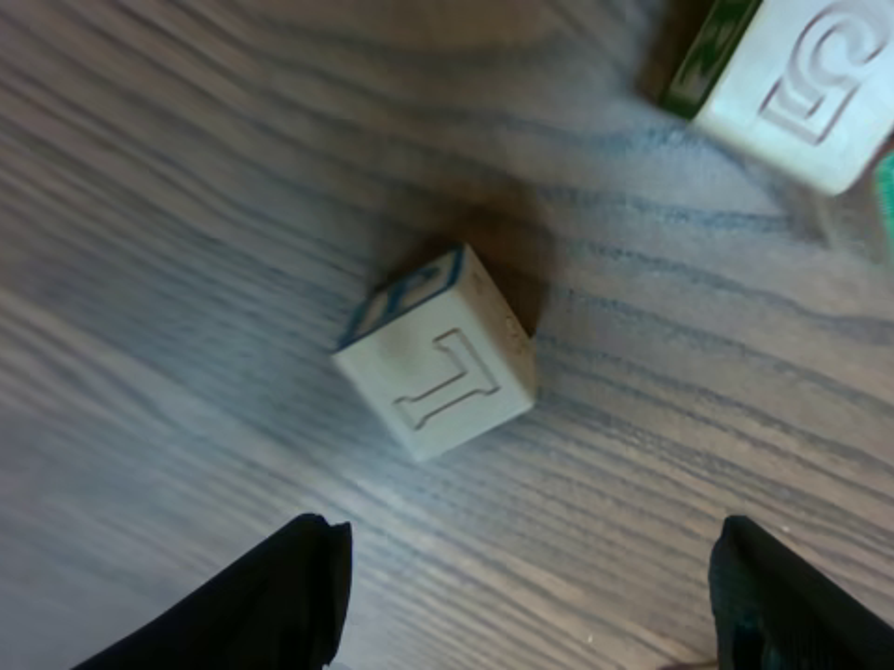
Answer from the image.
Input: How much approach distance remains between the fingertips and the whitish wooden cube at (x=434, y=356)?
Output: The whitish wooden cube at (x=434, y=356) is 3.3 centimeters ahead.
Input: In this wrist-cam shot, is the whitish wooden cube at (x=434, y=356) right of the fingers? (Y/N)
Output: N
